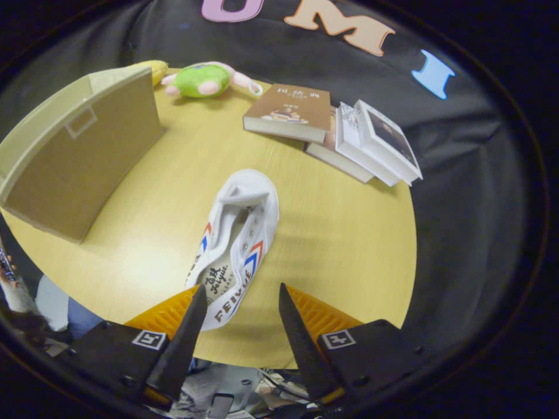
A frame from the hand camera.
How distant is the point at (309,233) from the point at (266,262)? Give it in millimeters. No need to be exact.
Answer: Approximately 92 mm
does the point at (398,172) sit closer to the lens than the point at (282,86) does
Answer: Yep
For this image, is the point at (272,333) less than 180 mm away from the camera?
Answer: Nope
Determine whether the point at (266,262) is located at a distance greater than 100 mm from the camera.
Answer: Yep
